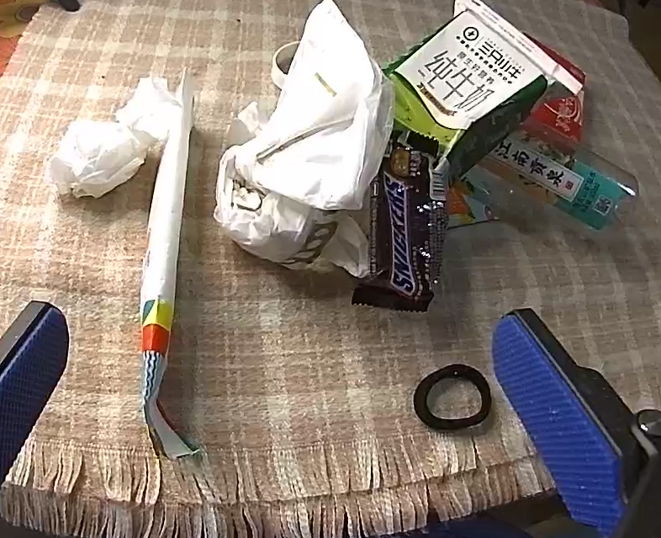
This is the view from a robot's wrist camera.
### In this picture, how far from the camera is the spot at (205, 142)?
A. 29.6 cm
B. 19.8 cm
A. 29.6 cm

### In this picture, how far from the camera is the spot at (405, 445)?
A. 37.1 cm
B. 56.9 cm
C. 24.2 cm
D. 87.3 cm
C. 24.2 cm

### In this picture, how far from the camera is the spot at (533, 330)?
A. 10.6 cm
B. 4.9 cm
A. 10.6 cm

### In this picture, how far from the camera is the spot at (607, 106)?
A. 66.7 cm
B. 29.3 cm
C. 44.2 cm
C. 44.2 cm

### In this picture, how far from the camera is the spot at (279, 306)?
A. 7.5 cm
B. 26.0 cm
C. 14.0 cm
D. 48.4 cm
B. 26.0 cm

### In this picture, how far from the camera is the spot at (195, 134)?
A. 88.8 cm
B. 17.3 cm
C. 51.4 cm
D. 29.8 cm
D. 29.8 cm

